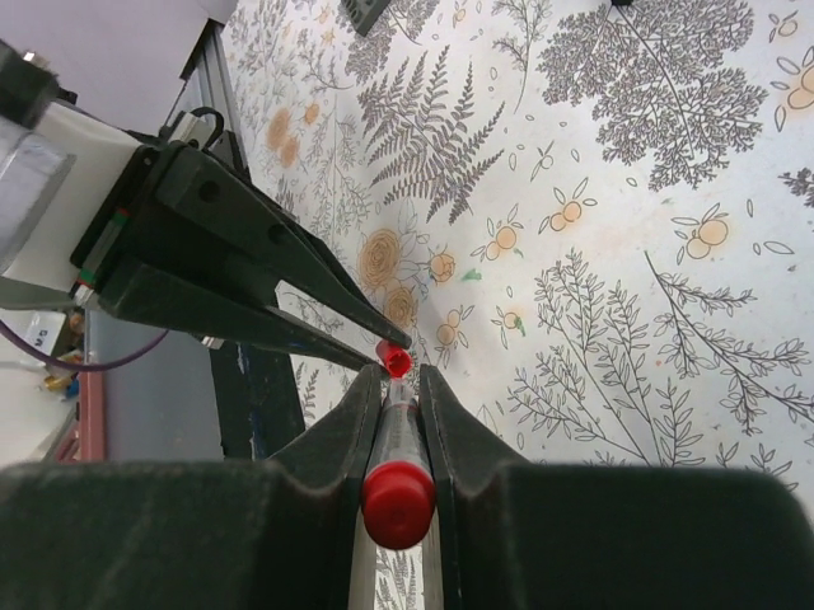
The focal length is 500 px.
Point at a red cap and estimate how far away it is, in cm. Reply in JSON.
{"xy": [400, 489], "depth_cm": 6.9}
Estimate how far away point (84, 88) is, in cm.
65.6
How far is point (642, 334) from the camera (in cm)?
20.0
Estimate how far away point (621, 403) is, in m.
0.201
